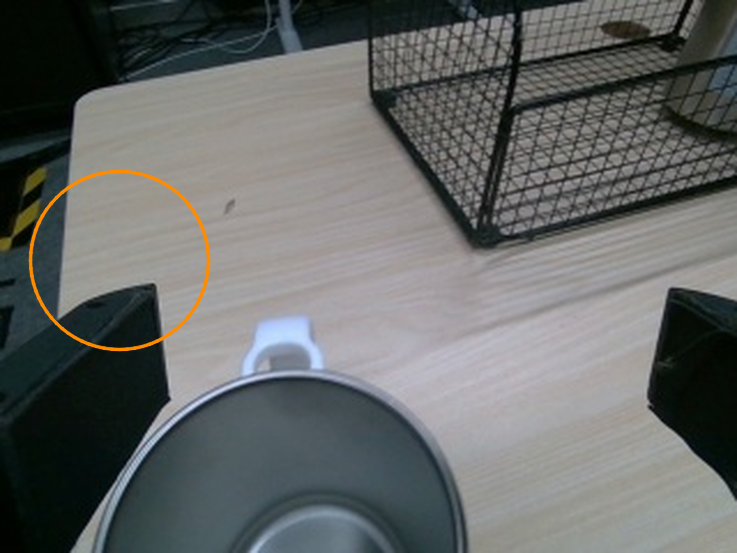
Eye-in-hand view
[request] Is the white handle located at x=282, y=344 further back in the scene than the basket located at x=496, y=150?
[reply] No.
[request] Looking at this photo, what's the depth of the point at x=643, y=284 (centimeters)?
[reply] About 29.1 centimeters.
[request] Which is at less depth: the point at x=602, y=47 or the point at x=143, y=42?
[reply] The point at x=602, y=47.
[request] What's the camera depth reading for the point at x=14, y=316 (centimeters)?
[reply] About 108.0 centimeters.
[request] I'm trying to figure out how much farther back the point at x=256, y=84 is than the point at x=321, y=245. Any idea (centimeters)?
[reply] About 14.4 centimeters.
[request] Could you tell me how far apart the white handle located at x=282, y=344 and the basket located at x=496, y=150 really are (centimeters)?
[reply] About 15.5 centimeters.
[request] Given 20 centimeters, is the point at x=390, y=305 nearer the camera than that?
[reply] No.
